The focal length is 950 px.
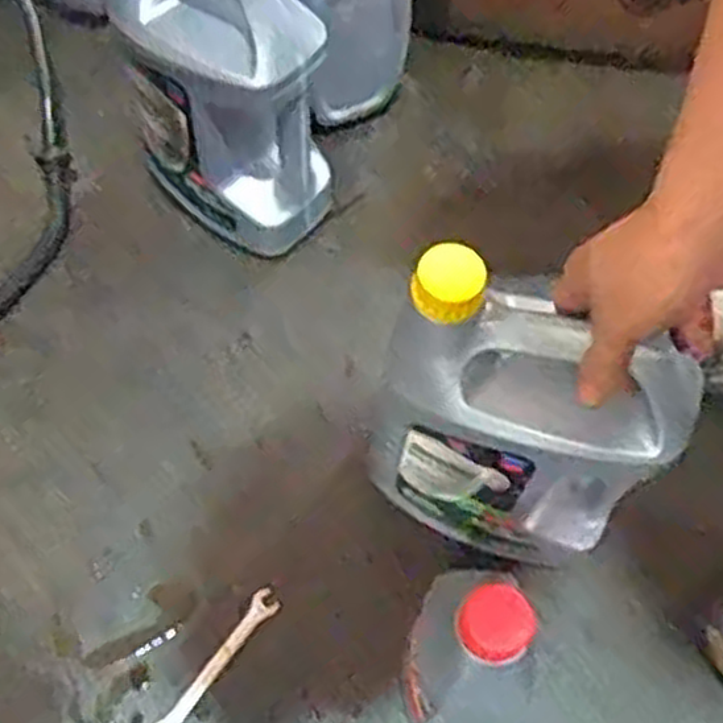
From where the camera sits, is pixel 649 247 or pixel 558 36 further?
pixel 558 36

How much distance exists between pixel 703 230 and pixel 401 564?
1.410 feet

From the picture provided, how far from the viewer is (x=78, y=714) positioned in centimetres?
74.7

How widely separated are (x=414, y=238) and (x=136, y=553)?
401mm

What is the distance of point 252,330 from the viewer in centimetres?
91.0

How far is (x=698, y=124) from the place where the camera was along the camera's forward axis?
0.458 m

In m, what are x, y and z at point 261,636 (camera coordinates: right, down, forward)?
(-0.083, 0.230, 0.783)

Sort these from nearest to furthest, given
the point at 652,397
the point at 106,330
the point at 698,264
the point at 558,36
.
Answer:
the point at 698,264 < the point at 652,397 < the point at 106,330 < the point at 558,36

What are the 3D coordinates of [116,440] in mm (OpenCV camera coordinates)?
(-227, 73, 867)

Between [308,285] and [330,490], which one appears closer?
[330,490]

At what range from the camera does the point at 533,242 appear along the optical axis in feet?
3.091

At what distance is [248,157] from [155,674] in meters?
0.469

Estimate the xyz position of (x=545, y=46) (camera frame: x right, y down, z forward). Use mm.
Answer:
(197, -338, 1043)

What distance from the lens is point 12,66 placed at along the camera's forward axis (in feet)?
3.503

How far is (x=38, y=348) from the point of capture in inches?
34.92

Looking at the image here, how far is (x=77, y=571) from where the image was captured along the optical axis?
0.799m

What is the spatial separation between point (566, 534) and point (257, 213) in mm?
407

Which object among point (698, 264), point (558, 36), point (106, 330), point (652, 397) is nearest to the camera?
point (698, 264)

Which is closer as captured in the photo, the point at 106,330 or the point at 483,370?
the point at 483,370

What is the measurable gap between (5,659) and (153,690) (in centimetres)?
12.4

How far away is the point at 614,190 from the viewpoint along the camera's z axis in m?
0.947

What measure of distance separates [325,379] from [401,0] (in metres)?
0.362

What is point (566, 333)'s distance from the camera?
583mm
